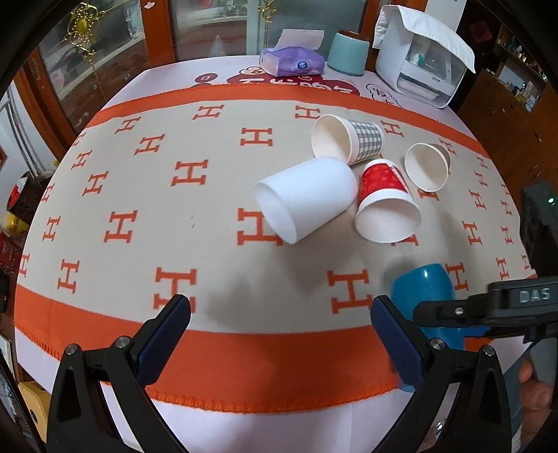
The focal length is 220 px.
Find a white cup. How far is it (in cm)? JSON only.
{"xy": [299, 199], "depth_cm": 17.6}
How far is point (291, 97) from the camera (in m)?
0.348
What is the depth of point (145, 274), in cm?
18.8
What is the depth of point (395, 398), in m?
0.148
